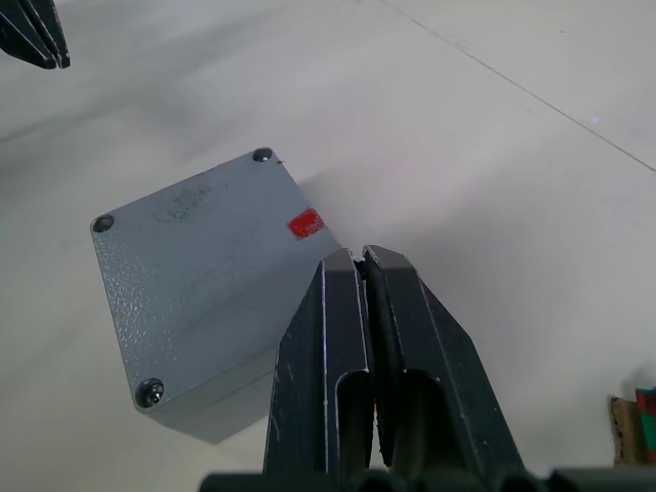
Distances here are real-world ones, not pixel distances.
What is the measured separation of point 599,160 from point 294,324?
0.212m

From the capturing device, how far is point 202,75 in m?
0.285

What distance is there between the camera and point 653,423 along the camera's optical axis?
134 millimetres

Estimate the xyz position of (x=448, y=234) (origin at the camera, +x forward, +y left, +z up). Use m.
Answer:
(0.190, -0.057, 0.004)

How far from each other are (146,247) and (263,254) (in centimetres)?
4.0

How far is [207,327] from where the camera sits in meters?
0.113

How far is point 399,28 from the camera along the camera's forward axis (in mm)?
296

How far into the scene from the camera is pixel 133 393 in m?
0.106

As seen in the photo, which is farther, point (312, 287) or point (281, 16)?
point (281, 16)

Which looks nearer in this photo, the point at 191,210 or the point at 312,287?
the point at 312,287

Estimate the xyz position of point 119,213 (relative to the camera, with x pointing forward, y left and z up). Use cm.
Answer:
(14.2, 7.5, 1.0)

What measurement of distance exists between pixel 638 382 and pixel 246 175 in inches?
6.49

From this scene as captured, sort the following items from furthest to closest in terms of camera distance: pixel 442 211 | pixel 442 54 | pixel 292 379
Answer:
pixel 442 54, pixel 442 211, pixel 292 379

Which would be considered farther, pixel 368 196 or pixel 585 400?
pixel 368 196

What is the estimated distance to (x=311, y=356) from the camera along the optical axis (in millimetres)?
63

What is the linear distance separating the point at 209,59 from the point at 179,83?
0.103 feet

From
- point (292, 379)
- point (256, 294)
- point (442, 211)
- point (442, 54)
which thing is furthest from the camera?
point (442, 54)

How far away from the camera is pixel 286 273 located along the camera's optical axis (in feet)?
0.400

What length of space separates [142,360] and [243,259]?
0.040 metres

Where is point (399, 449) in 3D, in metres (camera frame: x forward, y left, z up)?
(0.066, -0.012, -0.035)

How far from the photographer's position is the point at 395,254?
3.57 inches

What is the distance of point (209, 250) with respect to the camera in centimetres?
12.9

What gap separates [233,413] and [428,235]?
0.116 m
